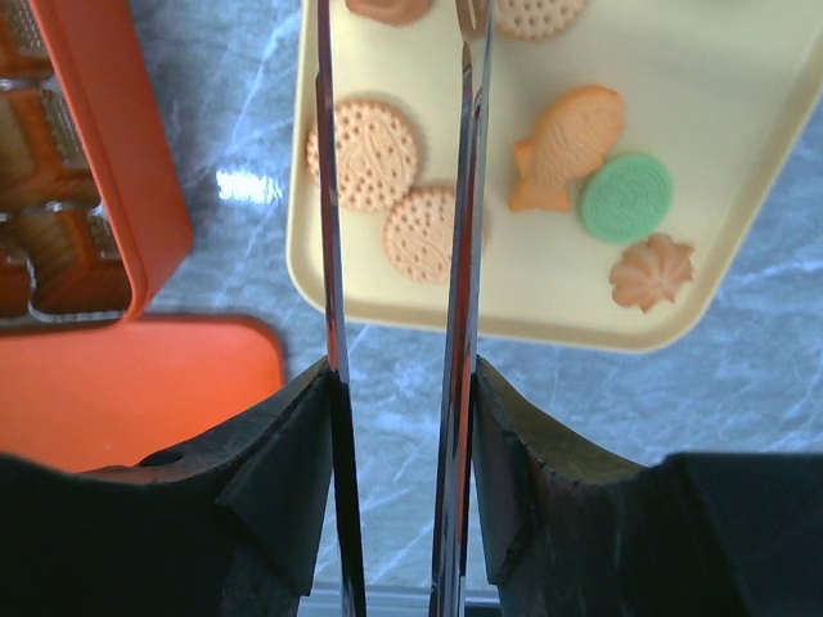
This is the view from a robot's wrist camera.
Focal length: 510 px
1. How far to the side of the end effector does the pale yellow tray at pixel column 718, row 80 lie?
right 135 mm
2. How far is the pale yellow tray from me, looking through this camera?
around 220 mm
